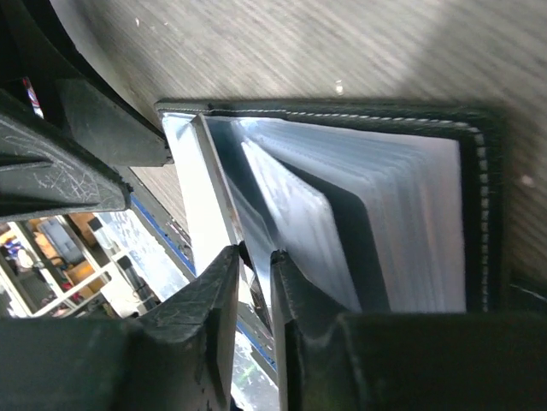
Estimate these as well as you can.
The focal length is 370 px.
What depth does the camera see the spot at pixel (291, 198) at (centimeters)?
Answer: 11.7 centimeters
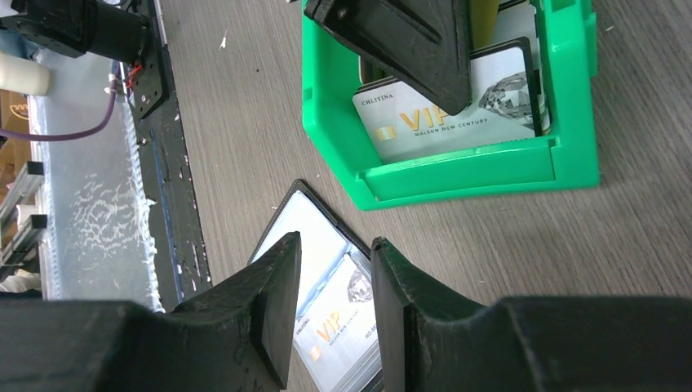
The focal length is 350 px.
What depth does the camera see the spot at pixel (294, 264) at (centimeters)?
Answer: 12.5 centimeters
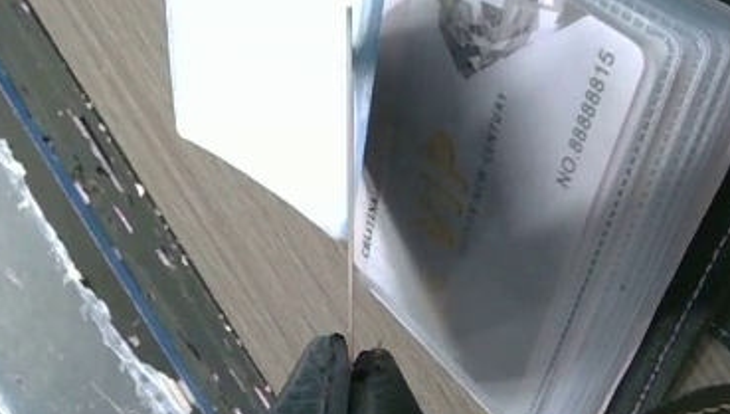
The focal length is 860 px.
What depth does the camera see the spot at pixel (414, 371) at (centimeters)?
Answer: 22.9 centimeters
